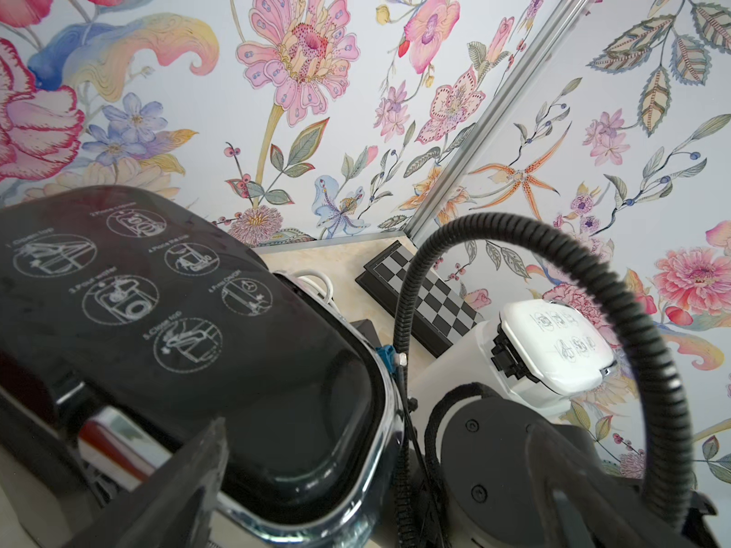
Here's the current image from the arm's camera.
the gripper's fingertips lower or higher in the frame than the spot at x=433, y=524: higher
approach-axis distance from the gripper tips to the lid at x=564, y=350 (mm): 171
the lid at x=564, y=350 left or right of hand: right
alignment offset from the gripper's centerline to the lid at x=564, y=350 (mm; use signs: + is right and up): 181, -116
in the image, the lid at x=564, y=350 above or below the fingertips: above
